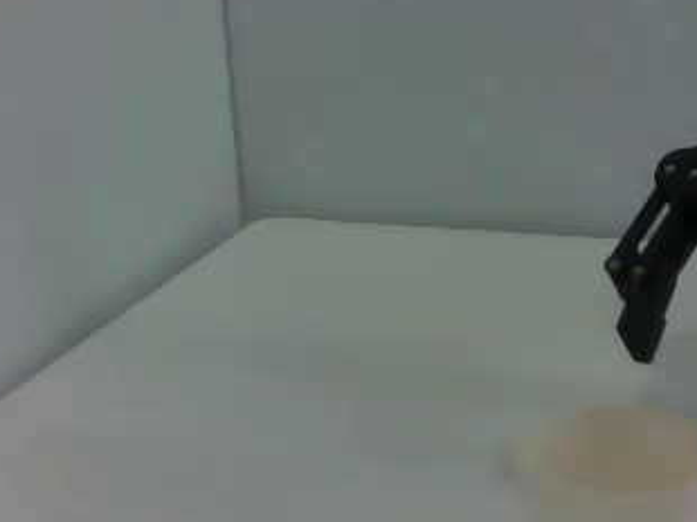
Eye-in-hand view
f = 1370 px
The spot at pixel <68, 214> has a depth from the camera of 81.0 centimetres.
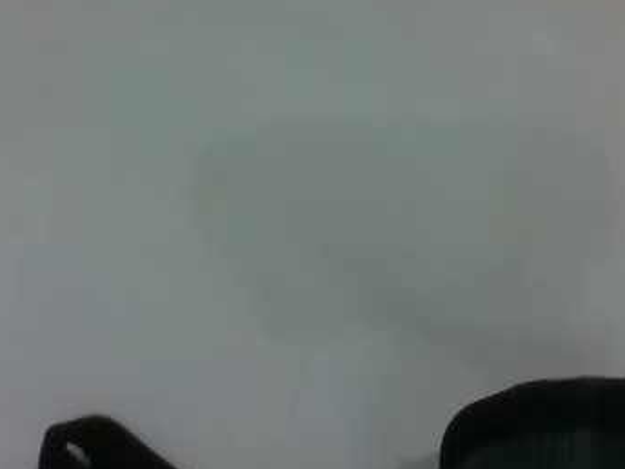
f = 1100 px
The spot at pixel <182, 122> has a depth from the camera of 28.8 centimetres.
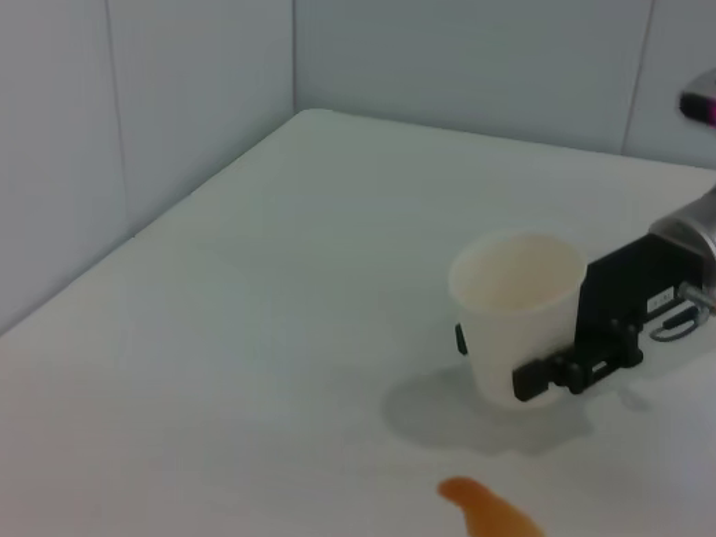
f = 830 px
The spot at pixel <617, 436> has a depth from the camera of 51.8 centimetres.
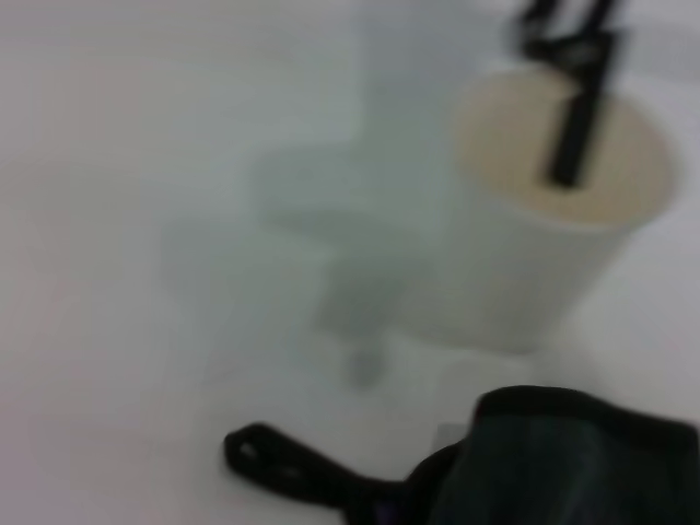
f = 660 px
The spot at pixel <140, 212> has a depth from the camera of 26.8 centimetres.
